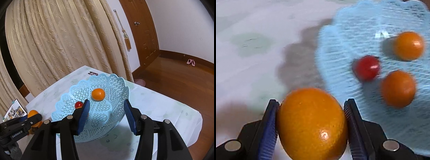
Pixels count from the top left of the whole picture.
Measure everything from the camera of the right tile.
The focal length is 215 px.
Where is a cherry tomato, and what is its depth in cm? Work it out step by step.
Location: (367, 67)
Opposite edges: (355, 75), (379, 62)
Size in pixels = √((379 − 355)² + (75 − 62)²) = 27 px
Real size ≈ 3.1 cm
Distance from the camera = focal length × real size / size in pixels = 215 × 3.1 / 27 = 24.7 cm
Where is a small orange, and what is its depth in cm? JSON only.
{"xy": [409, 45], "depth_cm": 24.4}
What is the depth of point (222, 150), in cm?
7.3
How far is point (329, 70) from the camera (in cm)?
20.4
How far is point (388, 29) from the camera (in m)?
0.278
